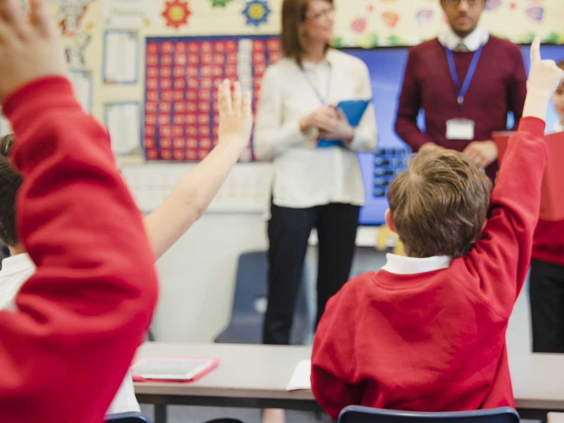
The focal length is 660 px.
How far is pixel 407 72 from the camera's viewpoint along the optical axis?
290cm

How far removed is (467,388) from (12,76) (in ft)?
3.48

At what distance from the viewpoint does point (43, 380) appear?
483mm

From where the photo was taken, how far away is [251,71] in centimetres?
378

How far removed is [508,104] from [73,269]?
2627mm

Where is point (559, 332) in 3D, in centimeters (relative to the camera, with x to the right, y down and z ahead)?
(111, 48, 260)

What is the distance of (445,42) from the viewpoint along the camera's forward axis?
2.81 metres

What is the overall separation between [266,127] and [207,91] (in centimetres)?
93

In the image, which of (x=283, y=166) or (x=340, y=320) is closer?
(x=340, y=320)

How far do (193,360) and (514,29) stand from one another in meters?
2.57

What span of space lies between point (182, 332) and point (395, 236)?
1427mm

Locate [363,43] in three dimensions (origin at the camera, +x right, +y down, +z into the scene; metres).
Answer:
(0.45, -0.92, 3.57)

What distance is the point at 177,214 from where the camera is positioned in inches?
43.9

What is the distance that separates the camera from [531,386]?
155 cm

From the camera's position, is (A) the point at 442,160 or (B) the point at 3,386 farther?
(A) the point at 442,160

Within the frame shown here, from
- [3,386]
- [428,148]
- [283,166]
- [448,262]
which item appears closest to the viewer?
[3,386]

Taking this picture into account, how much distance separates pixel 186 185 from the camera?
1115 mm

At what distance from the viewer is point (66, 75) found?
55 centimetres

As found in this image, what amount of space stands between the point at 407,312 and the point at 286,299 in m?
1.66

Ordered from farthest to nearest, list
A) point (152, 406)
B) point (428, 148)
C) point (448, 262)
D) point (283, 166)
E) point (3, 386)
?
point (152, 406), point (283, 166), point (428, 148), point (448, 262), point (3, 386)

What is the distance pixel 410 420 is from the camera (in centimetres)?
113

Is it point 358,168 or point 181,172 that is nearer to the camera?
point 358,168

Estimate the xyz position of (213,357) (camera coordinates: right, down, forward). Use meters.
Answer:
(-0.19, 0.41, 1.89)
